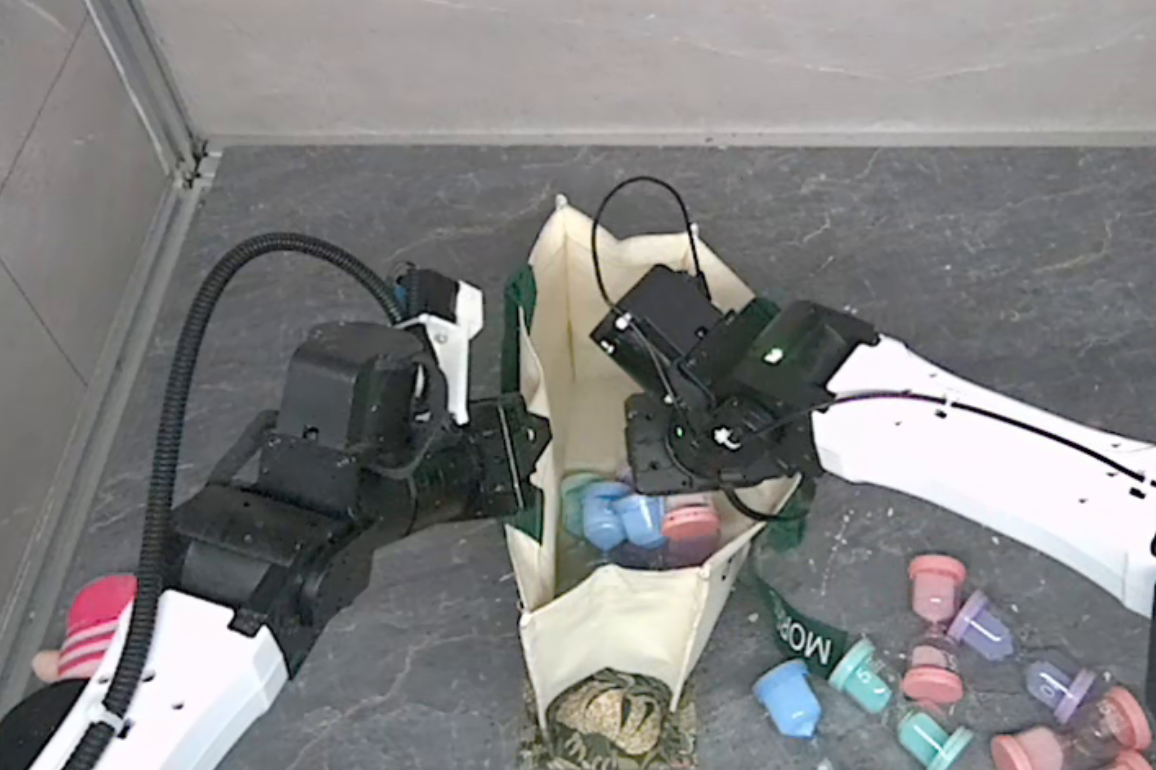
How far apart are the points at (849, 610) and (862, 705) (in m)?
0.073
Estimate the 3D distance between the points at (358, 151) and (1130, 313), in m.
0.780
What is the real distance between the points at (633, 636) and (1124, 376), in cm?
52.6
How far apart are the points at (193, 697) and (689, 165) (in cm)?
81.1
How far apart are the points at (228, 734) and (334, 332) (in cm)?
18.7
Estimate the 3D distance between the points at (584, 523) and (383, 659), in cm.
18.1
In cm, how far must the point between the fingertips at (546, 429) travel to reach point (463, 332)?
11.0
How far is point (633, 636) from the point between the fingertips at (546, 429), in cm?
14.3
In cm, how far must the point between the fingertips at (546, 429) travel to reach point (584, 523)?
15.0
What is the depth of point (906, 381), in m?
0.594
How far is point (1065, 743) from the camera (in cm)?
83.0
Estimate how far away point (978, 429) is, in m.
0.561
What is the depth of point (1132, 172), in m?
1.222
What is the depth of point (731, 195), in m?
1.191
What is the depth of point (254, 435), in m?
0.588
